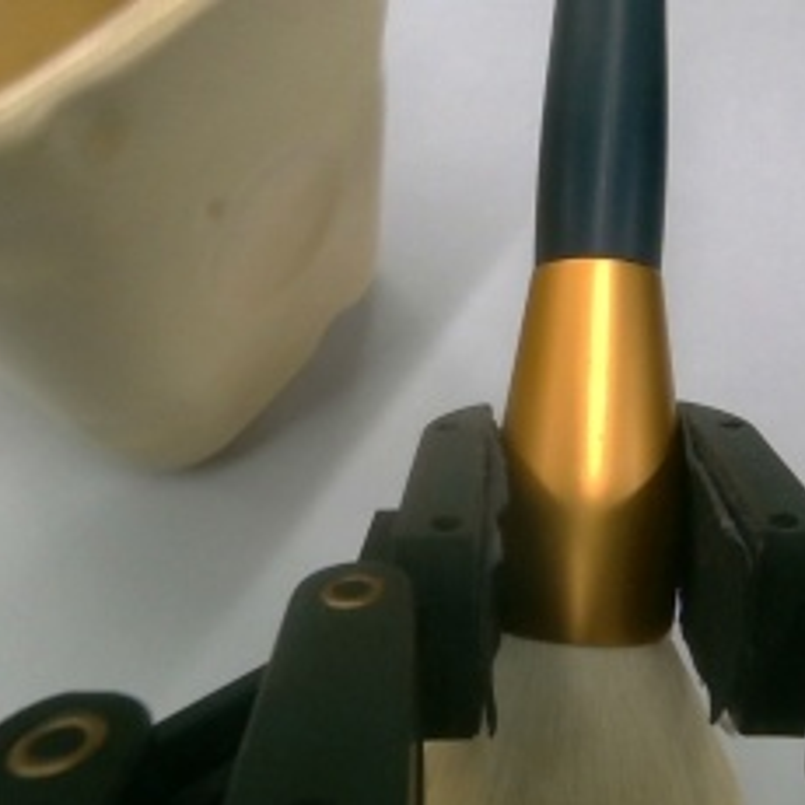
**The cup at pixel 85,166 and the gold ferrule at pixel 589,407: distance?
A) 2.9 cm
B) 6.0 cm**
B

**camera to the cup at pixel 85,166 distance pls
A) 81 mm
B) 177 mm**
A

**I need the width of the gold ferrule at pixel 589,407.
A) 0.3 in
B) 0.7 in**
B

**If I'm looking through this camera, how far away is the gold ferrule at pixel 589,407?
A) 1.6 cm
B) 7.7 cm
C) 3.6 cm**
B

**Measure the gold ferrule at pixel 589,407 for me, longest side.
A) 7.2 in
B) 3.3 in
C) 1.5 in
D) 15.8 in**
C

